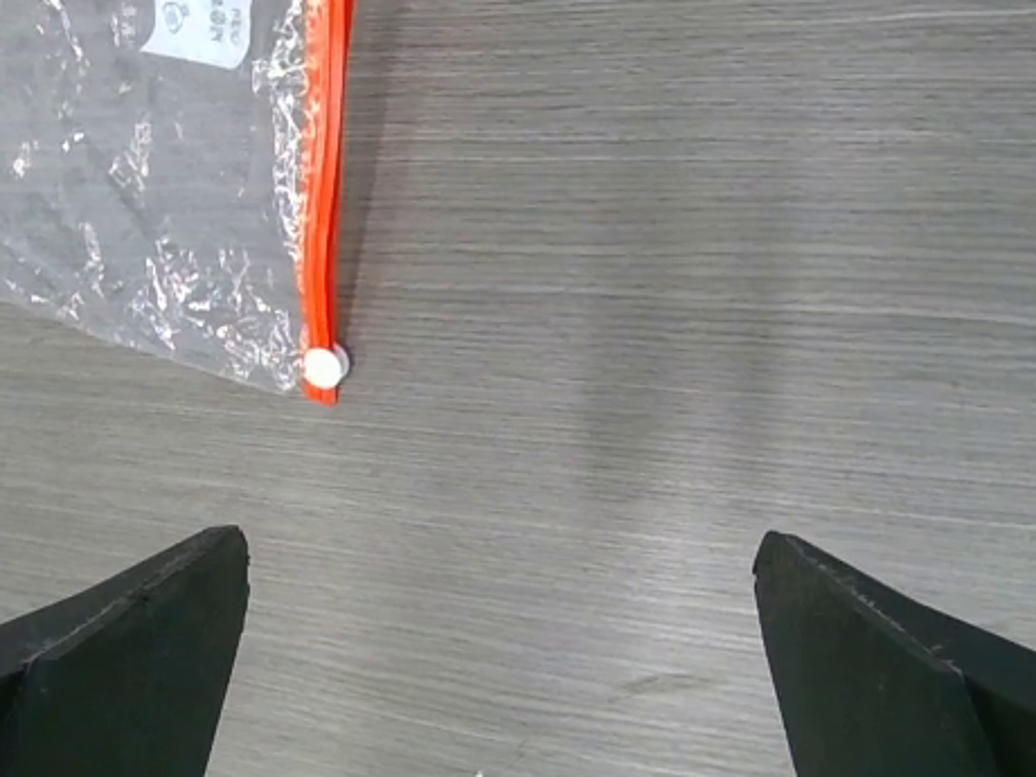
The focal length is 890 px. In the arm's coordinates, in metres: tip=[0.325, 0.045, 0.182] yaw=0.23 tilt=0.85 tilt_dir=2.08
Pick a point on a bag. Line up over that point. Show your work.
Bag: at (70, 115)
Where the gripper would land: (649, 470)
Error right in the picture ≈ -0.240 m
Error up in the picture ≈ 0.141 m
Picture right, in the arm's axes = (cos(yaw), sin(yaw)) = (cos(0.23), sin(0.23)) = (0.974, 0.228)
Picture up, in the arm's axes = (-sin(yaw), cos(yaw)) = (-0.228, 0.974)
Move = error right × picture right + error up × picture up = -0.240 × (0.974, 0.228) + 0.141 × (-0.228, 0.974) = (-0.266, 0.083) m
Goal = tip + move = (0.325, 0.045) + (-0.266, 0.083) = (0.059, 0.128) m
Length of the move = √((-0.266)² + 0.083²) = 0.279 m
Lined up before moving (within 0.02 m)? 0.279 ≥ 0.02, so no
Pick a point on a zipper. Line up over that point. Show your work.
Zipper: at (332, 86)
Where the gripper would land: (649, 470)
Error right in the picture ≈ -0.100 m
Error up in the picture ≈ 0.129 m
Picture right, in the arm's axes = (cos(yaw), sin(yaw)) = (cos(0.23), sin(0.23)) = (0.974, 0.228)
Picture up, in the arm's axes = (-sin(yaw), cos(yaw)) = (-0.228, 0.974)
Move = error right × picture right + error up × picture up = -0.100 × (0.974, 0.228) + 0.129 × (-0.228, 0.974) = (-0.127, 0.103) m
Goal = tip + move = (0.325, 0.045) + (-0.127, 0.103) = (0.198, 0.148) m
Length of the move = √((-0.127)² + 0.103²) = 0.164 m
Lined up before moving (within 0.02 m)? 0.164 ≥ 0.02, so no
